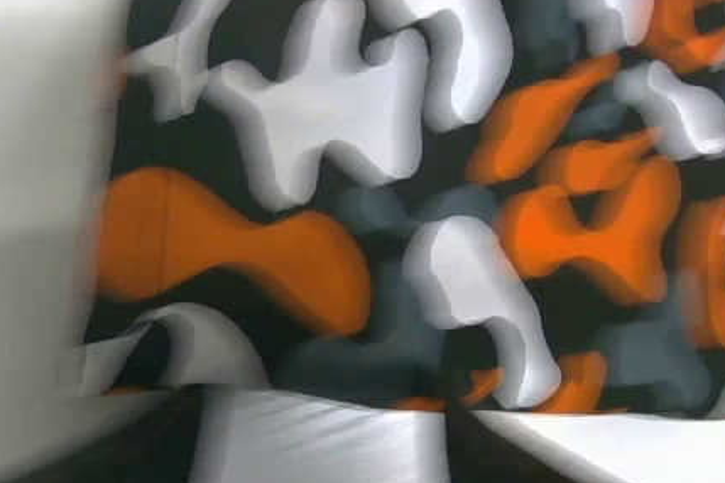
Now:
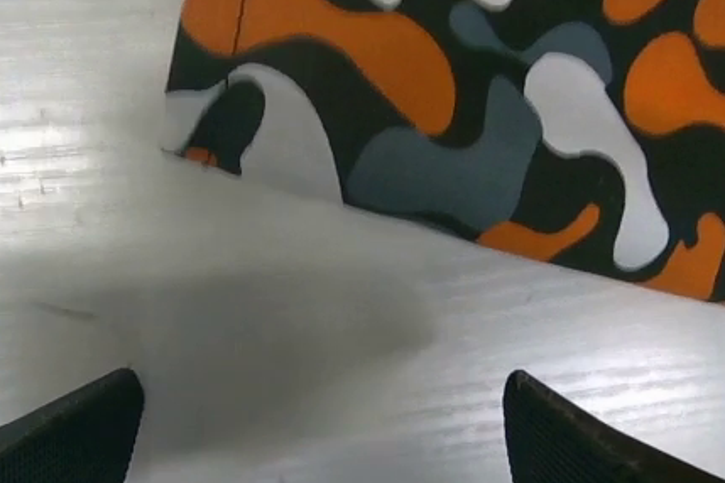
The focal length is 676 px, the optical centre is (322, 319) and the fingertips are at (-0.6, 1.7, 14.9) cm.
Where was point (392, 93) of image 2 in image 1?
[314, 294]
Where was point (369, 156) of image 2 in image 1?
[295, 366]
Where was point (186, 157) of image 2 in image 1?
[108, 394]
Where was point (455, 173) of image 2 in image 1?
[377, 365]
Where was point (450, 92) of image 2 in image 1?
[365, 283]
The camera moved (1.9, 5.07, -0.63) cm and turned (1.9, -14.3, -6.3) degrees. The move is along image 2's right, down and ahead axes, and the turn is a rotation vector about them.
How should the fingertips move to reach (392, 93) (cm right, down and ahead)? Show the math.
Same point in image 1: (314, 294)
Lens distortion: small
With the camera's turn undone = (314, 294) rotated by (-1.9, 14.3, 6.3) degrees = (487, 325)
Disparity in y = 325 - 93 = 232 px
Pixels from centre = 325 - 319 = 6 px
Depth = (focal length × move down - pixels from centre × move ahead) / disparity = (676 × 5.07 - 6 × (-0.63)) / 232 = (3427.32 - (-3.78)) / 232 = 3431.1 / 232 = 14.8 cm
Right of the camera = (x - centre x) × depth / focal length = (392 - 322) × 14.8 / 676 = 1.5 cm
Down from the camera = (y - centre y) × depth / focal length = (93 - 319) × 14.8 / 676 = -4.9 cm
Offset = (right, down, depth) - fingertips = (1.5, -4.9, 14.8) - (-0.6, 1.7, 14.9) = (2.1, -6.6, -0.1) cm
If I closed now, would that point be between the fingertips? no
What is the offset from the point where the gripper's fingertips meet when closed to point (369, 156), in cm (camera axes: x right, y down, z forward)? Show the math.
Same point in image 1: (295, 366)
Lens distortion: small
With the camera's turn undone = (295, 366) rotated by (-1.9, 14.3, 6.3) degrees = (459, 396)
Disparity in y = 396 - 156 = 240 px
Pixels from centre = 396 - 319 = 77 px
Depth = (focal length × move down - pixels from centre × move ahead) / disparity = (676 × 5.07 - 77 × (-0.63)) / 240 = (3427.32 - (-48.51)) / 240 = 3475.83 / 240 = 14.5 cm
Right of the camera = (x - centre x) × depth / focal length = (369 - 322) × 14.5 / 676 = 1.0 cm
Down from the camera = (y - centre y) × depth / focal length = (156 - 319) × 14.5 / 676 = -3.5 cm
Offset = (right, down, depth) - fingertips = (1.0, -3.5, 14.5) - (-0.6, 1.7, 14.9) = (1.6, -5.2, -0.4) cm
If I closed now, would that point be between the fingertips? no
